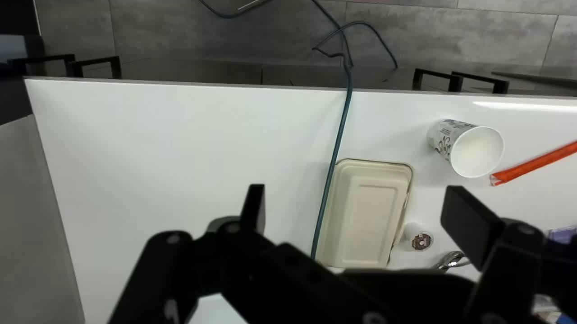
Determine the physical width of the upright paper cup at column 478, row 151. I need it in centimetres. about 8 centimetres
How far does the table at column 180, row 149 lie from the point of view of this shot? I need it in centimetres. about 60 centimetres
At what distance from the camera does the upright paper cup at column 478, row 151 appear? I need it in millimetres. about 536 millimetres
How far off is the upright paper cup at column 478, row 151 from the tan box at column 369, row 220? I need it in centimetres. about 21 centimetres
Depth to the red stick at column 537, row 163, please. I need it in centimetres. about 66 centimetres
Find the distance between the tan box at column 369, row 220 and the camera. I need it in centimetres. about 59 centimetres
